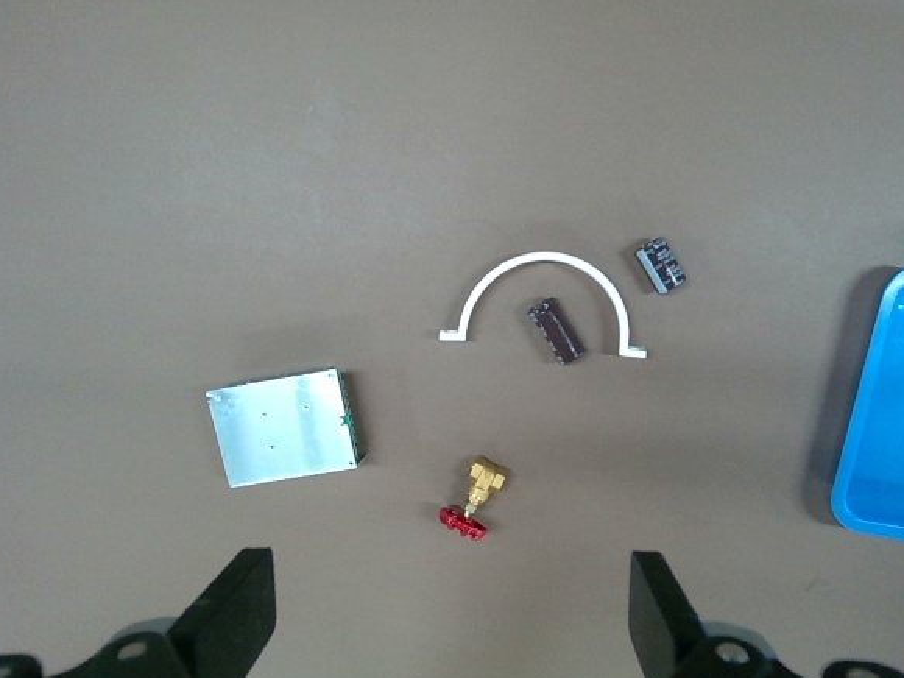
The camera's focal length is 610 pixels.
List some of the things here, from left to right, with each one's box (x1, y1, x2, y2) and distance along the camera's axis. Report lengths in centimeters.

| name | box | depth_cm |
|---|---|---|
| silver metal box | [207, 369, 360, 488] | 57.8 |
| white curved handle | [440, 251, 647, 358] | 57.3 |
| brass valve | [464, 457, 508, 516] | 59.7 |
| black terminal block | [528, 298, 584, 365] | 57.1 |
| black terminal block | [636, 237, 686, 295] | 55.8 |

